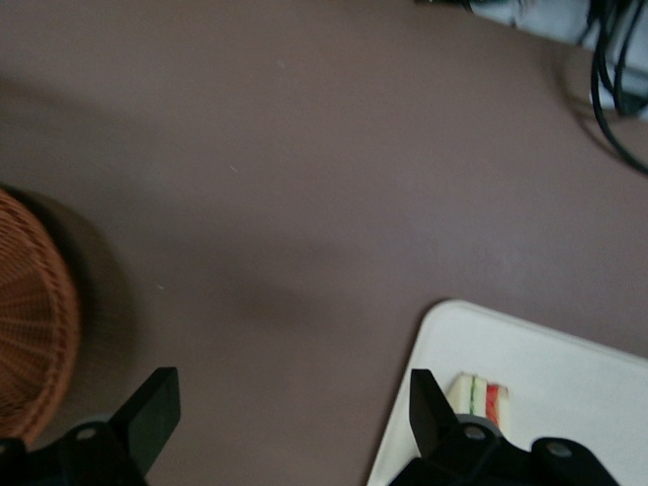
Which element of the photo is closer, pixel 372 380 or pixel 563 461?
pixel 563 461

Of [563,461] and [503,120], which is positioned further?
[503,120]

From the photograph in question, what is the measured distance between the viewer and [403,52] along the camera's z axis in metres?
0.383

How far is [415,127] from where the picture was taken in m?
0.385

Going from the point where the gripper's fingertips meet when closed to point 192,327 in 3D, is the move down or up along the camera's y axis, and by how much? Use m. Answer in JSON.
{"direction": "down", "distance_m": 0.028}

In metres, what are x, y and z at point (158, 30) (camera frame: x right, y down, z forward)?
(-0.169, -0.219, 0.392)

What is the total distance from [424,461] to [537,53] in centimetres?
41.7

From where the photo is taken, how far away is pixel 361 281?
391 mm

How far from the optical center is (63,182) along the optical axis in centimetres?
39.9

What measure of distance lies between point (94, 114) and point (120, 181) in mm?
73

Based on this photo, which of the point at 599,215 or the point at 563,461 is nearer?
the point at 563,461

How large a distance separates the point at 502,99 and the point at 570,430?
0.333 m

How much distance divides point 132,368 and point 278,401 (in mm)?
155

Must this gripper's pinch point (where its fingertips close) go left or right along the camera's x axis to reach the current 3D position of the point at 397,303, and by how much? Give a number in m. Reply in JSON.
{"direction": "right", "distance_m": 0.082}

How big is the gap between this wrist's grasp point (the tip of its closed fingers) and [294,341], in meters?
0.237

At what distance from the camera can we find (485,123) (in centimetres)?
38.2

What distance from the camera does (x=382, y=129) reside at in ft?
1.267

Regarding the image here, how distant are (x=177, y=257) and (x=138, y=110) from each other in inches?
6.05

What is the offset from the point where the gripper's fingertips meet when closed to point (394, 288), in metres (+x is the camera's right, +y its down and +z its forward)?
(0.079, -0.013, 0.227)

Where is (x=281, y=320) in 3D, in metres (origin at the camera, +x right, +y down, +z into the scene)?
(-0.045, 0.073, 0.396)

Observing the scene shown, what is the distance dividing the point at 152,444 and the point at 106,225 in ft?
1.092

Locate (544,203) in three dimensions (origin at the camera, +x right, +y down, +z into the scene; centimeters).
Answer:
(21.3, -4.4, 38.2)

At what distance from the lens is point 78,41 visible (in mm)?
395

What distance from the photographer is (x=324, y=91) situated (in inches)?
15.25

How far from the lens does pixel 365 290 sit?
39.1cm
